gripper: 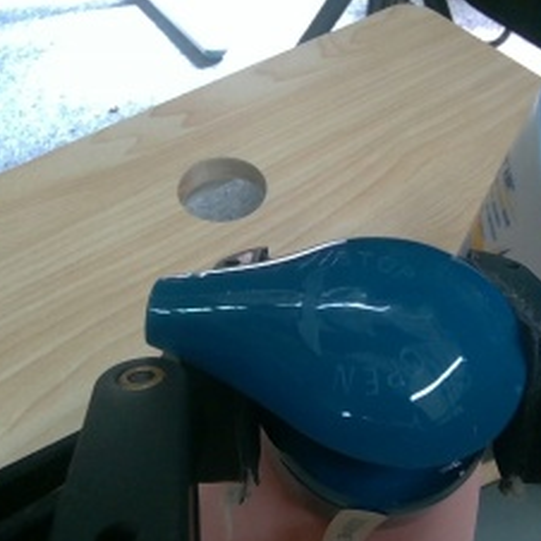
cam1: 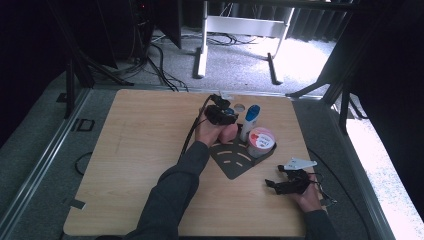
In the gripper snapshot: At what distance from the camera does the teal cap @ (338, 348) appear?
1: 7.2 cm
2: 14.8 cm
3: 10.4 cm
1
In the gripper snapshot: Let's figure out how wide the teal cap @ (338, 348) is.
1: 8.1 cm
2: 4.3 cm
2
